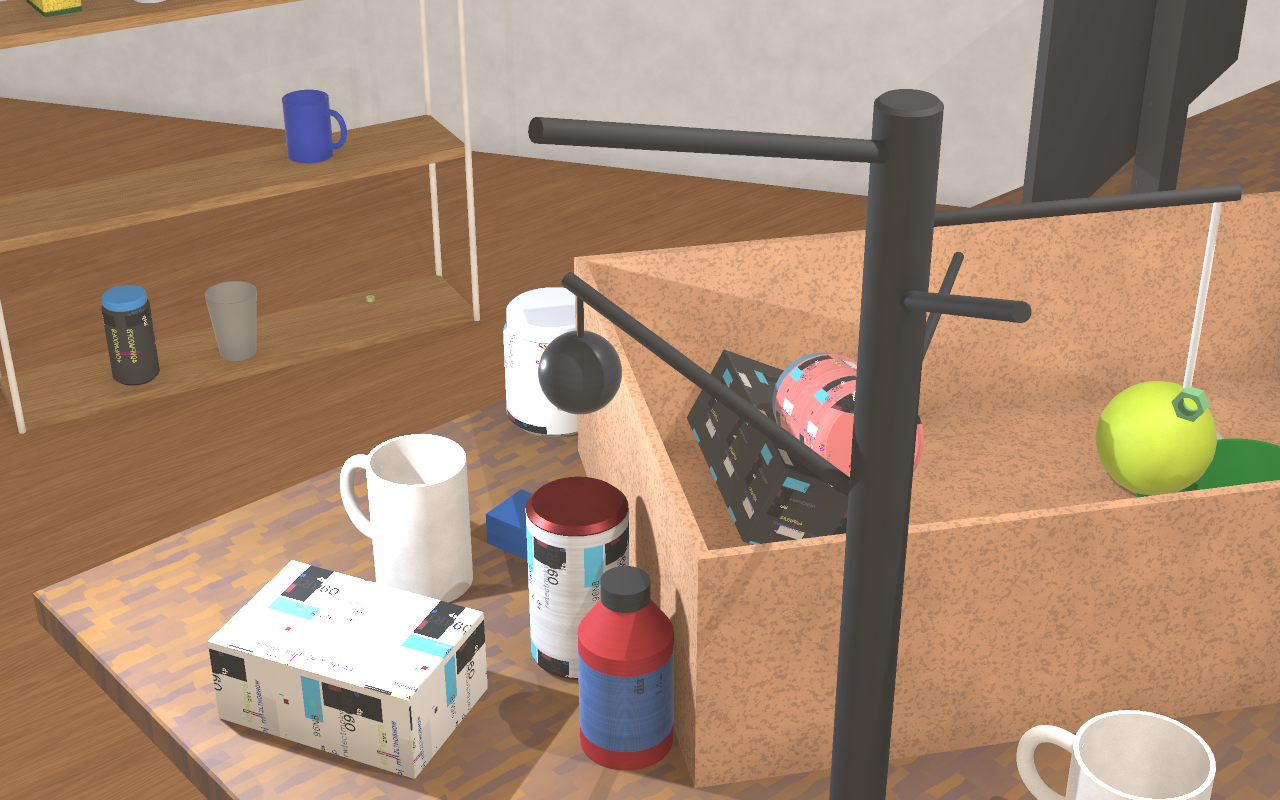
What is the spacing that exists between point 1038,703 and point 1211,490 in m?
0.171

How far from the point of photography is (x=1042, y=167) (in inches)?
57.26

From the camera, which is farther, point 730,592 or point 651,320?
point 651,320

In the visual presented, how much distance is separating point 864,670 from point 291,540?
61.3 cm

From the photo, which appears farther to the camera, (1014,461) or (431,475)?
(1014,461)

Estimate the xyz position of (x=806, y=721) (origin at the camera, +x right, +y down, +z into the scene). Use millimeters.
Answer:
(101, 195, 1130)

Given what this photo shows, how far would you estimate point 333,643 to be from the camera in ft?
3.806

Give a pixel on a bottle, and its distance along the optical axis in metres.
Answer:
(626, 674), 1.114 metres

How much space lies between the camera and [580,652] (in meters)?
1.129

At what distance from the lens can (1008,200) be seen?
189.1 centimetres

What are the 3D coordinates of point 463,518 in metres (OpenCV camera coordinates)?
(-0.122, 0.082, 1.285)

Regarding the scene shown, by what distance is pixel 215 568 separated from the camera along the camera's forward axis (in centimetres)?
133.9

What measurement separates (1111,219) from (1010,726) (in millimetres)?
476

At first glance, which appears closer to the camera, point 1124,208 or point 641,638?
point 1124,208

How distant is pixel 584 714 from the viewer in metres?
1.148

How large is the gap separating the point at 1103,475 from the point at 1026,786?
1.303 ft

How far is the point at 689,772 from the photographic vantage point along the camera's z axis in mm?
1149

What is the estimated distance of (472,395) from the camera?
295.8cm
